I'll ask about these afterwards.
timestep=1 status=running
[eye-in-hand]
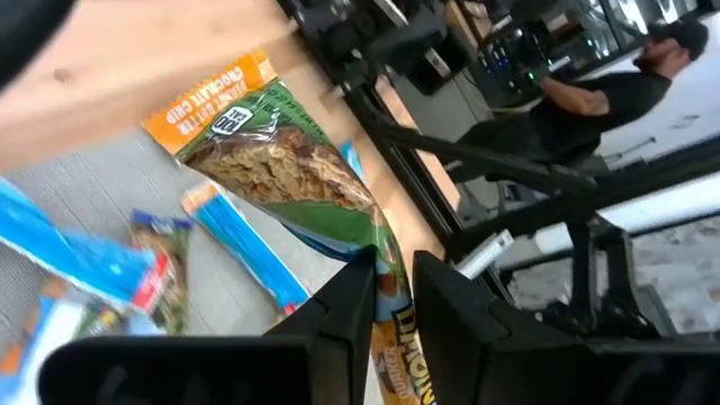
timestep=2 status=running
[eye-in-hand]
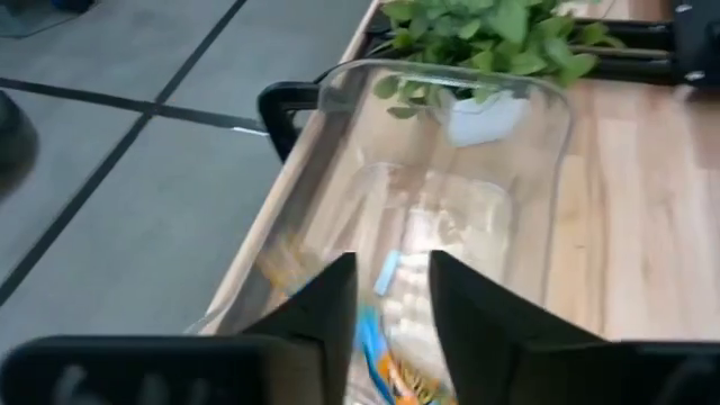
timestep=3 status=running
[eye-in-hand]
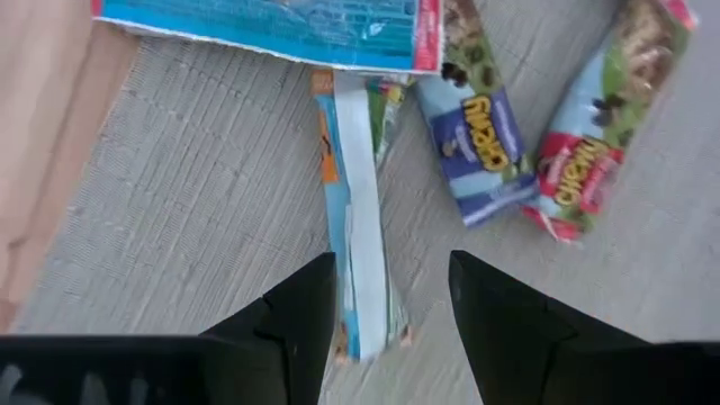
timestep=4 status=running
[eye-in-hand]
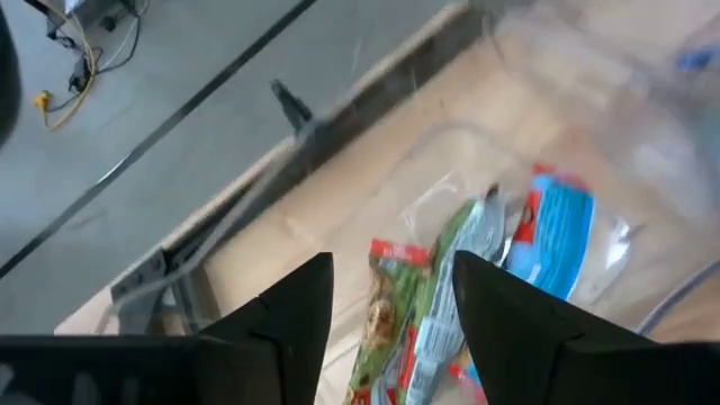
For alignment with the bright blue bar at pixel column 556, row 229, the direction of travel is right.
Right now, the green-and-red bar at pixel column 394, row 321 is 11.2cm from the gripper tips.
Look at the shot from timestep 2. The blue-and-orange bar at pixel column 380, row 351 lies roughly 17.0cm from the fingertips.
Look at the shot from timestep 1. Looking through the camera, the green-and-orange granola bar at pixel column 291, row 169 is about 10.7cm away.
